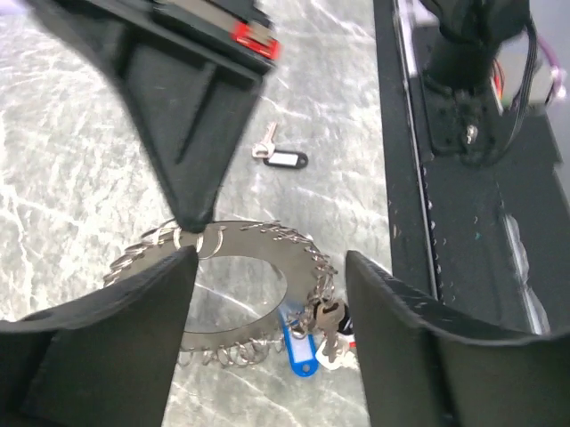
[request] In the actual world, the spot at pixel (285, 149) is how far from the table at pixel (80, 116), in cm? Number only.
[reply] 28.5
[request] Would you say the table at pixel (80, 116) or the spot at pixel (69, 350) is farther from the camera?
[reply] table at pixel (80, 116)
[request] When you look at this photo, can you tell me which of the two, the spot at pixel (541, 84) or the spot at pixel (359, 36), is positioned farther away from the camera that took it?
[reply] spot at pixel (359, 36)
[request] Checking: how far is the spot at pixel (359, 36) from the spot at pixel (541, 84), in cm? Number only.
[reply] 21.6
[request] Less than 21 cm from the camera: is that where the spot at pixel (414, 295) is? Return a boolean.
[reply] true
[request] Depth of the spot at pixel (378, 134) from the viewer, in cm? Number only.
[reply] 36.8
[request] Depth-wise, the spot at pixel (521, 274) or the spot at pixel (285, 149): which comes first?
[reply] spot at pixel (521, 274)
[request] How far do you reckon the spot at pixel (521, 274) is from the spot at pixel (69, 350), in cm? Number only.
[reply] 31.4
